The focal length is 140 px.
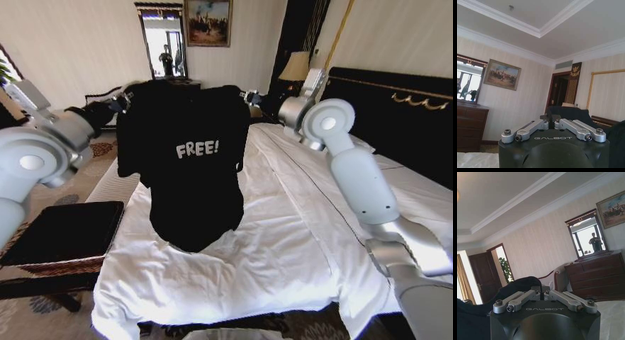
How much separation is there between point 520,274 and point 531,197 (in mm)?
2450

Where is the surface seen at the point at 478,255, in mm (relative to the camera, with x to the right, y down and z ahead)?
(-2163, -17, 4603)

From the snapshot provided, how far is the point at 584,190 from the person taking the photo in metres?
3.05

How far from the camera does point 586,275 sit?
9.470ft

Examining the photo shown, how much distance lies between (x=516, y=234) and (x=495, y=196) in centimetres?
171.7

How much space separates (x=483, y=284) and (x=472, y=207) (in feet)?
8.98

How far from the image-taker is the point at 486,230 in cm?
388.2

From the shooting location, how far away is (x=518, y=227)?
13.346 ft

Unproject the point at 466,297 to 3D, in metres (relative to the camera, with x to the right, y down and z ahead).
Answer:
(-2.456, 1.366, 4.319)

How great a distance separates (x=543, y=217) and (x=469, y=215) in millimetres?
1781

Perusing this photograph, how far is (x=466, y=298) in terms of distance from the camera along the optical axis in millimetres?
4300

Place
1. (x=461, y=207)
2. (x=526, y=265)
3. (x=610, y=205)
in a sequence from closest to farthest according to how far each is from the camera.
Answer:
(x=461, y=207) < (x=610, y=205) < (x=526, y=265)

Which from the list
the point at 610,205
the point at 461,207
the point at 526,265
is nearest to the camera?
the point at 461,207

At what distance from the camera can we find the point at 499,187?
2270mm

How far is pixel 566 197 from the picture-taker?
3252 mm

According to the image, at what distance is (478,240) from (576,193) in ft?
11.64

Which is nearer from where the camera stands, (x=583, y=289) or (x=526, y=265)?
(x=583, y=289)

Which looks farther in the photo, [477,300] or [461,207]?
[477,300]

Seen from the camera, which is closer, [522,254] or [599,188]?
[599,188]

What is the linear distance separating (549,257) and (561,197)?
5.037 feet

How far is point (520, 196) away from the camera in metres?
2.74

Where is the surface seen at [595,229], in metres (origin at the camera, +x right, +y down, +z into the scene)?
(1.188, -0.587, 3.056)

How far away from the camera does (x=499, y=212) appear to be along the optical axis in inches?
121.90
